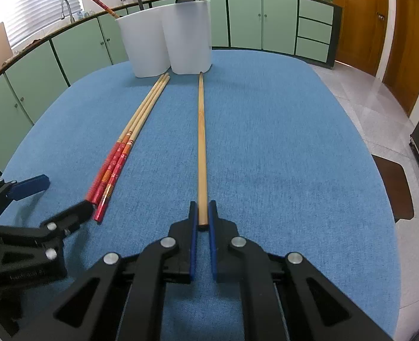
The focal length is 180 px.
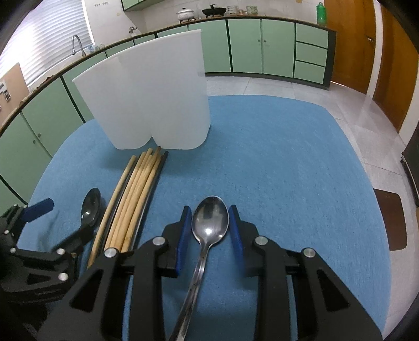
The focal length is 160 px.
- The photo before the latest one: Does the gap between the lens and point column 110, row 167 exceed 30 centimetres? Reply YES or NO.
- NO
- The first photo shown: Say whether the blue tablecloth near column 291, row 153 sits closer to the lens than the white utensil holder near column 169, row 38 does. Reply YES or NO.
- YES
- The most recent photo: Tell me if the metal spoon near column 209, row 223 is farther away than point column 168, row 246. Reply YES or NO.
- YES
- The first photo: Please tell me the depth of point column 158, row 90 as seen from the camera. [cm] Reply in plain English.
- Looks like 22.5 centimetres.
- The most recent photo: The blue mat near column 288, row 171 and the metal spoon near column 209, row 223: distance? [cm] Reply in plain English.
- Approximately 8.9 centimetres.
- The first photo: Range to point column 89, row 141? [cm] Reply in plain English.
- Approximately 18.3 centimetres.
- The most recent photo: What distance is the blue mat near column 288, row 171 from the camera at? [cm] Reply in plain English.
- 14.2 centimetres or so.
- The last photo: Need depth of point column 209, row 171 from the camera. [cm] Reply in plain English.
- Roughly 15.6 centimetres from the viewpoint.
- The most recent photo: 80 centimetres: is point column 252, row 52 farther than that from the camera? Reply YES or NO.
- YES
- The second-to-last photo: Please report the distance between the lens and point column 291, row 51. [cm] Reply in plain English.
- About 148.2 centimetres from the camera.
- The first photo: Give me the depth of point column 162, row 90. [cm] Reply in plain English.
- I'd estimate 23.6 centimetres.
